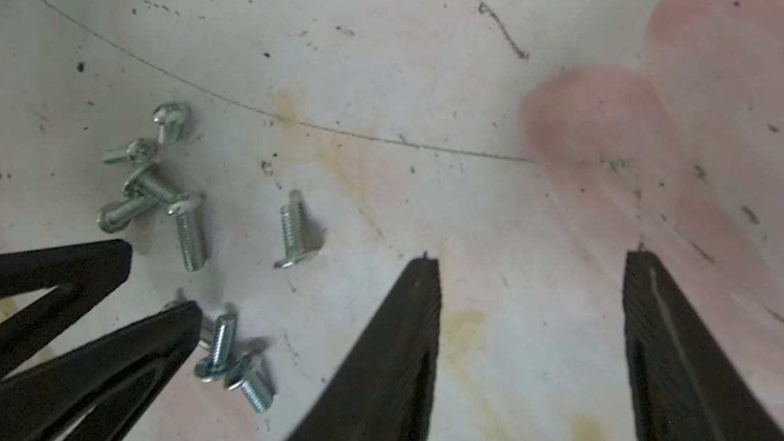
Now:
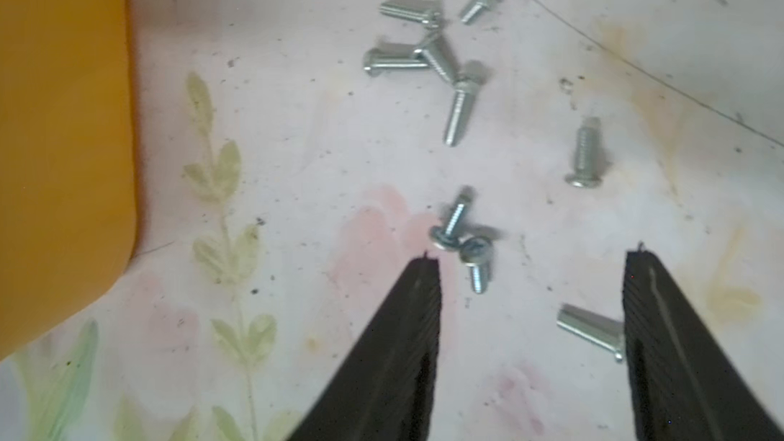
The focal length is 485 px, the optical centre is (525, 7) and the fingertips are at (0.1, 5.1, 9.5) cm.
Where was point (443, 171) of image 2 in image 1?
[206, 296]
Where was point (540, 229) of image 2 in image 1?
[296, 321]
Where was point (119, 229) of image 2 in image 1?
out of view
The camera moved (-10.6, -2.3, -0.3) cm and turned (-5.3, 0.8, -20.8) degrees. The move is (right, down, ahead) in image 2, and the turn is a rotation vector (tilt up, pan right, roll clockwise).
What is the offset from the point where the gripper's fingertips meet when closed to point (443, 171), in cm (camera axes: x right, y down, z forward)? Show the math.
Same point in image 1: (206, 296)
Lens distortion: small
With the camera's turn undone = (206, 296) rotated by (5.3, -0.8, 20.8) degrees = (137, 115)
Disparity in x = 137 - 443 = -306 px
Pixels from centre = 137 - 525 = -388 px
Depth = (focal length × move right - pixels from centre × move ahead) / disparity = (485 × (-10.6) - (-388) × (-0.3)) / (-306) = (-5141 - 116.4) / (-306) = -5257.4 / (-306) = 17.2 cm
Right of the camera ≈ -2.9 cm
Down from the camera ≈ 5.4 cm
Offset = (right, down, depth) - fingertips = (-2.9, 5.4, 17.2) - (0.1, 5.1, 9.5) = (-3.0, 0.3, 7.7) cm
Between the fingers? no
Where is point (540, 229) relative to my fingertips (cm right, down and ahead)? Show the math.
Same point in image 1: (296, 321)
Lens distortion: small
With the camera's turn undone = (296, 321) rotated by (5.3, -0.8, 20.8) degrees = (213, 167)
Disparity in x = 213 - 540 = -327 px
Pixels from centre = 213 - 525 = -312 px
Depth = (focal length × move right - pixels from centre × move ahead) / disparity = (485 × (-10.6) - (-312) × (-0.3)) / (-327) = (-5141 - 93.6) / (-327) = -5234.6 / (-327) = 16.0 cm
Right of the camera ≈ 0.5 cm
Down from the camera ≈ 6.8 cm
Offset = (right, down, depth) - fingertips = (0.5, 6.8, 16.0) - (0.1, 5.1, 9.5) = (0.4, 1.7, 6.5) cm
Between the fingers? no
